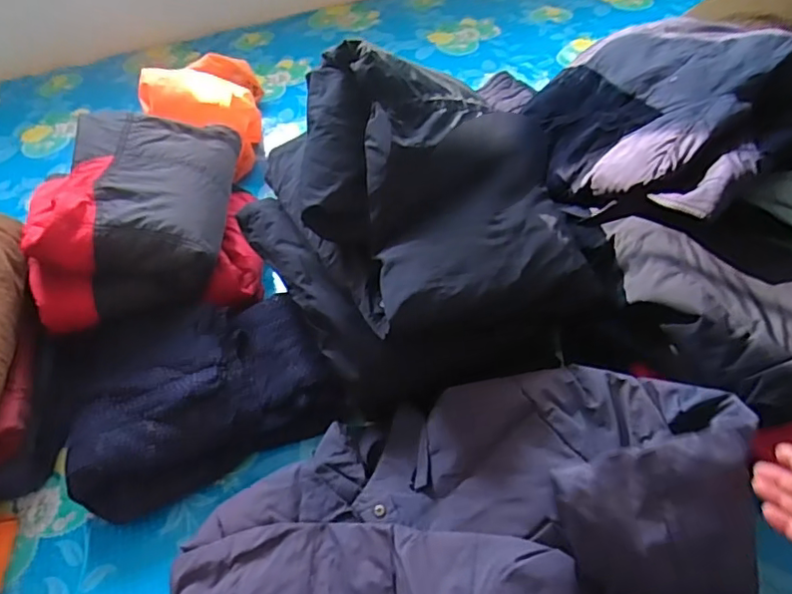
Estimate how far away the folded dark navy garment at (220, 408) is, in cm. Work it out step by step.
Endpoints: (66, 488), (330, 365)
Physical size ≈ 40.1 cm
Apparent size = √((330 - 66)² + (488 - 365)²) = 291 px
Focal length ≈ 600 px
Depth = focal length × physical size / apparent size = 600 × 40.1 / 291 = 82.7 cm
